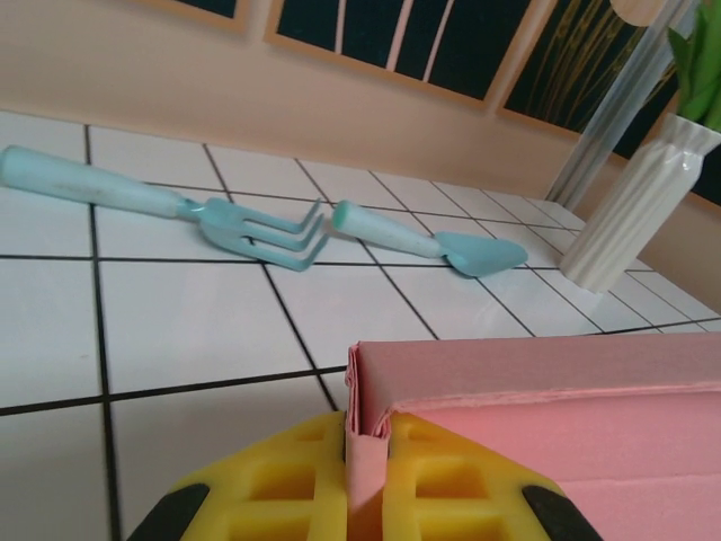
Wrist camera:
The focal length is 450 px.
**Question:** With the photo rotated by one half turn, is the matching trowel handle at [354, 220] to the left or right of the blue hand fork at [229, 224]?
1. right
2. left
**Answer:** 2

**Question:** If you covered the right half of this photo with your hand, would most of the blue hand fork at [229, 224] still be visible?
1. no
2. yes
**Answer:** 2

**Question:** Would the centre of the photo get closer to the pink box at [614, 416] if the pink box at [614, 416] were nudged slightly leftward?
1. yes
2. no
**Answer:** 1

